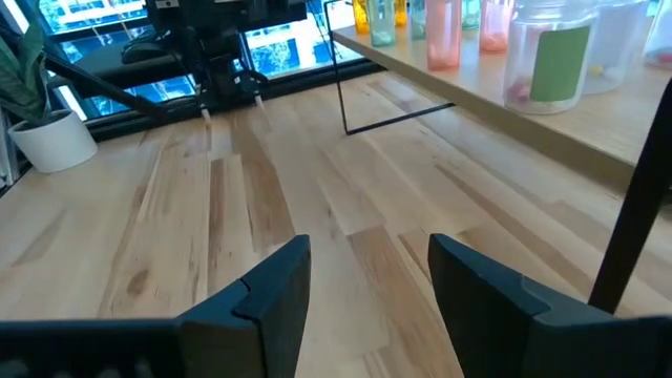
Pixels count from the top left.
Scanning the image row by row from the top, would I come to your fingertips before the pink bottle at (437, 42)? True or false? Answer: False.
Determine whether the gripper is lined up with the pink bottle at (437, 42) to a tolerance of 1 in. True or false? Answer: False.
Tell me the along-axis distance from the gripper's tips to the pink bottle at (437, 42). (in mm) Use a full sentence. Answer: The along-axis distance from the fingertips to the pink bottle at (437, 42) works out to 152 mm.
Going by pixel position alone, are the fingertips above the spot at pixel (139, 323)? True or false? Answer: True.
